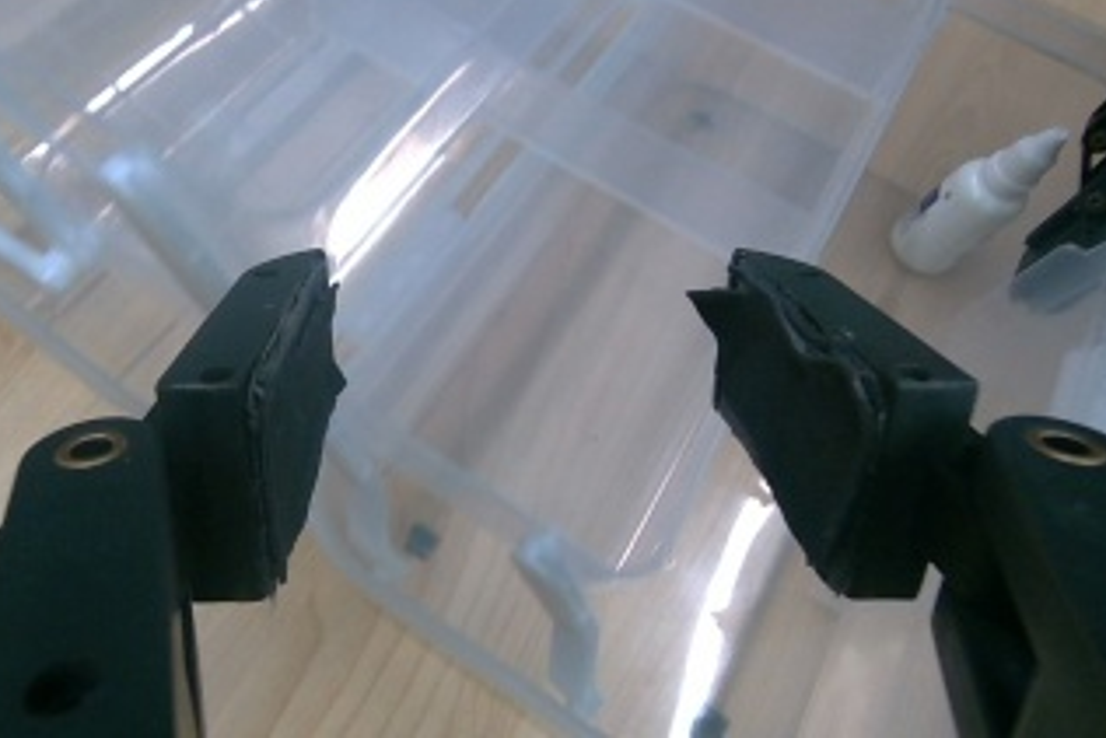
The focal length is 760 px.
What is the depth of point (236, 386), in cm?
7.5
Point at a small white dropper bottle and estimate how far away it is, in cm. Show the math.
Position in the image: (978, 201)
Opposite edges: (908, 263), (1054, 128)
Size in pixels = sqrt((1054 - 908)^2 + (263 - 128)^2) = 199 px
True size: about 8.2 cm
Distance from the camera = focal length * true size / size in pixels = 760 * 8.2 / 199 = 31.3 cm
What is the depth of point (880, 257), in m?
0.361
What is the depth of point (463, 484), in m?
0.288
